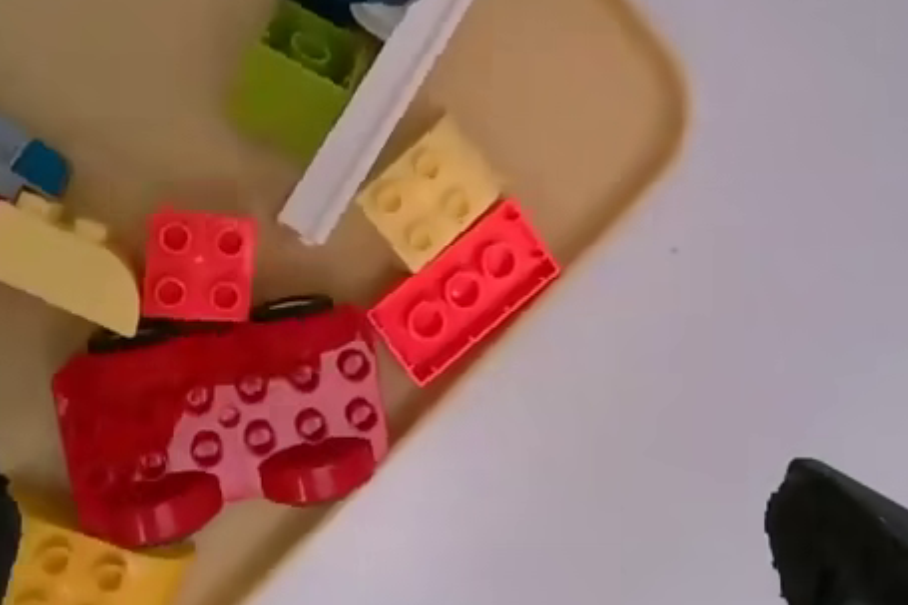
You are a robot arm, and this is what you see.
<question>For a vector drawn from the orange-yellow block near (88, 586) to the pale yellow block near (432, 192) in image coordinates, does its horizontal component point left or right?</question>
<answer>right</answer>
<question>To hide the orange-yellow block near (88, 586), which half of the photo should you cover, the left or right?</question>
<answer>left</answer>
